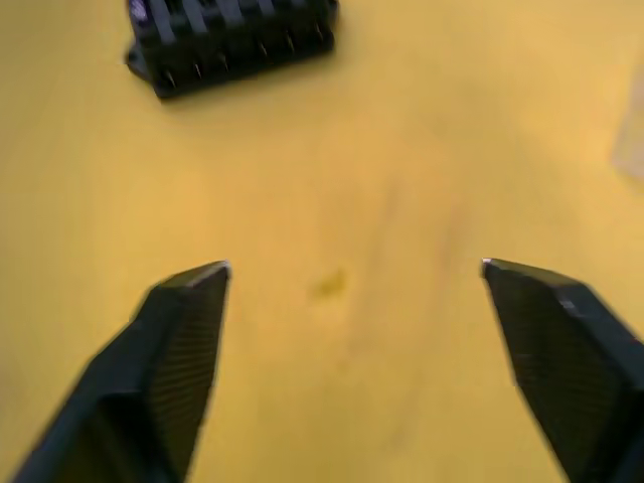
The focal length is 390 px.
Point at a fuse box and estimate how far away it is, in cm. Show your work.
Location: (229, 35)
Endpoints: (128, 49), (332, 49)
Size in the image = 332 - 128 = 204 px
True size ≈ 10.4 cm
Distance from the camera = focal length * true size / size in the image = 390 * 10.4 / 204 = 19.9 cm
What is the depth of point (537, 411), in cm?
7.7
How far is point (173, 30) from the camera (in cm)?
17.8
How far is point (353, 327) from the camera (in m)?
0.16
